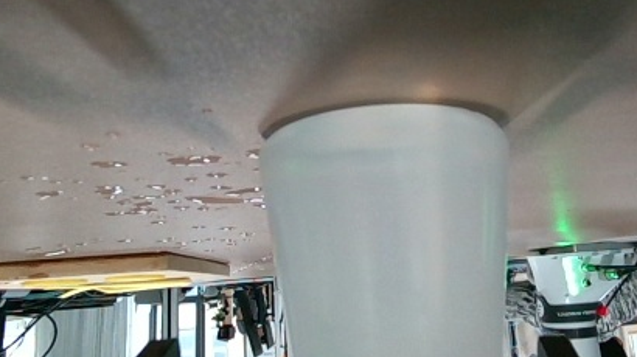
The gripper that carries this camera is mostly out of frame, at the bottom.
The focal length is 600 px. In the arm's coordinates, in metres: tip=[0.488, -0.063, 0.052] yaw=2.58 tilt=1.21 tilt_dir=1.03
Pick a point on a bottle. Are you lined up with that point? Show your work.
Bottle: pixel (390, 294)
Where the gripper would land if lowered vertically: (352, 138)
Error right in the picture ≈ 0.009 m
Error up in the picture ≈ 0.028 m (measured parallel to the ground, though from here the point appears below the landing spot)
Picture right, in the arm's axes = (cos(yaw), sin(yaw)) = (cos(2.58), sin(2.58)) = (-0.846, 0.533)
Picture up, in the arm's axes = (-sin(yaw), cos(yaw)) = (-0.533, -0.846)
Move = error right × picture right + error up × picture up = 0.009 × (-0.846, 0.533) + 0.028 × (-0.533, -0.846) = (-0.023, -0.019) m
Goal = tip + move = (0.488, -0.063) + (-0.023, -0.019) = (0.465, -0.082) m
Length of the move = √((-0.023)² + (-0.019)²) = 0.030 m
Lined up (within 0.02 m)? 0.030 ≥ 0.02, so no
